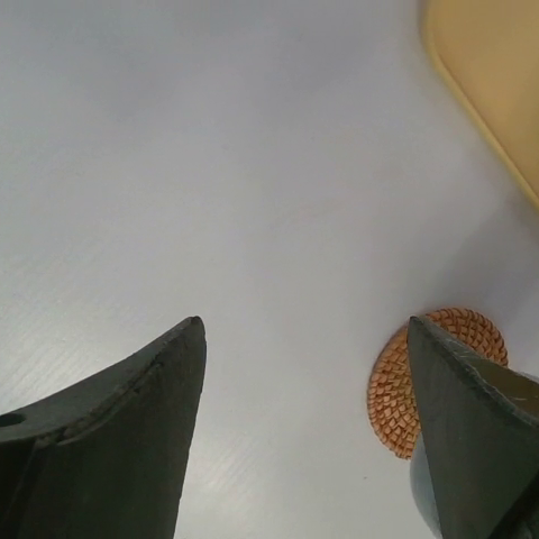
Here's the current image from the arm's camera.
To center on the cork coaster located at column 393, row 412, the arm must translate right.
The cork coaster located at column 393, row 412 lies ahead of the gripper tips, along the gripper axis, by 4.6 centimetres.
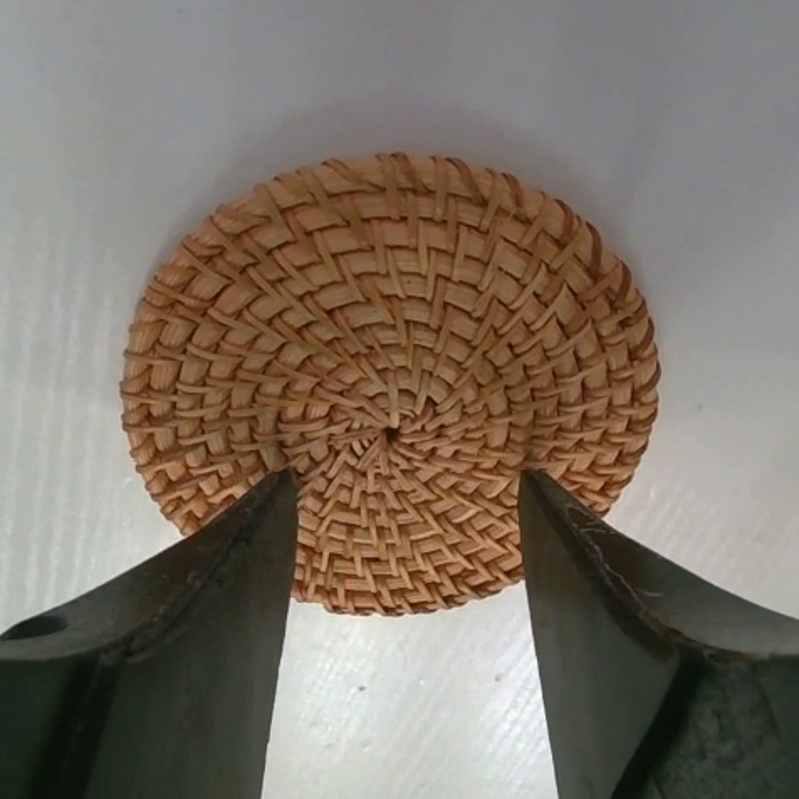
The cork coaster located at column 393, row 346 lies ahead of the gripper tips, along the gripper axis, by 1.3 centimetres.
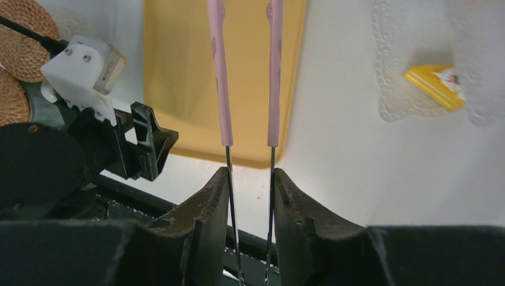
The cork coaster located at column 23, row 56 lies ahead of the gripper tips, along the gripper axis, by 20.0 centimetres.
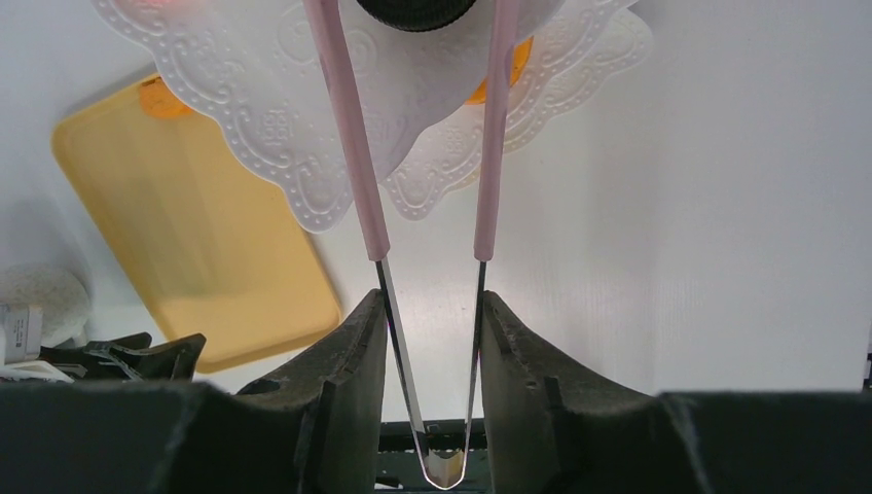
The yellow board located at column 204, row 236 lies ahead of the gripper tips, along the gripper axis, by 22.5 centimetres.
